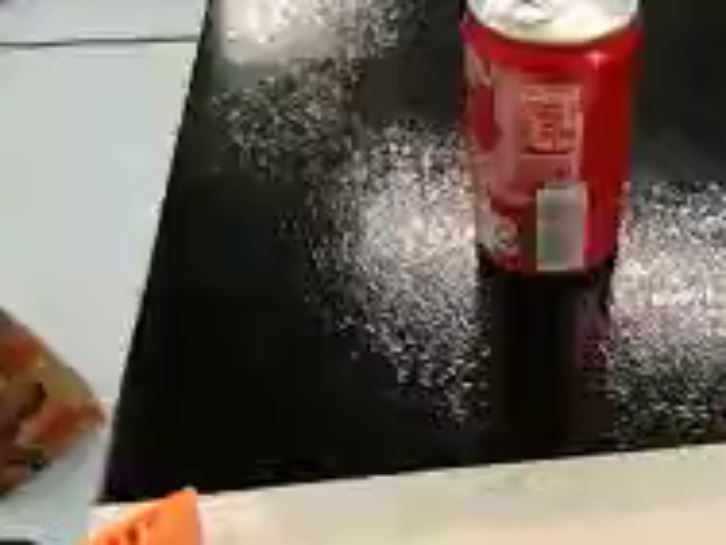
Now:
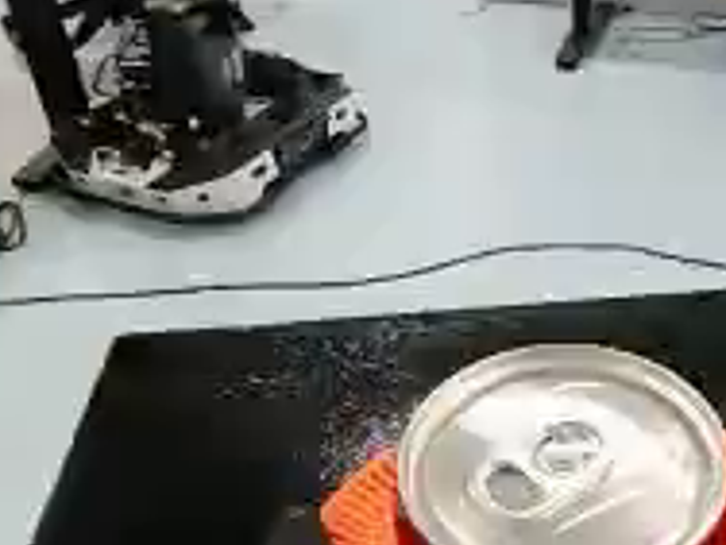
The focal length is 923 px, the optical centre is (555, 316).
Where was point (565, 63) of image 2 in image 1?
out of view
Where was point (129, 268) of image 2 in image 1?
[137, 16]
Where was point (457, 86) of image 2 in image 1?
out of view
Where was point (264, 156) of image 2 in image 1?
out of view
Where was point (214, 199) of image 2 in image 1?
out of view
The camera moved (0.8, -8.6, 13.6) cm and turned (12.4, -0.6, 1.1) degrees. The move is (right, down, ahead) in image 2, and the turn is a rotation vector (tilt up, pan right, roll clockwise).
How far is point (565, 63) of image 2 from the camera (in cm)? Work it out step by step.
Same point in image 1: out of view, so can't triangulate
Estimated depth: about 272.7 cm
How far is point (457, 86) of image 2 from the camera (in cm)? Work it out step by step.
Same point in image 1: out of view, so can't triangulate
Estimated depth: about 263.6 cm
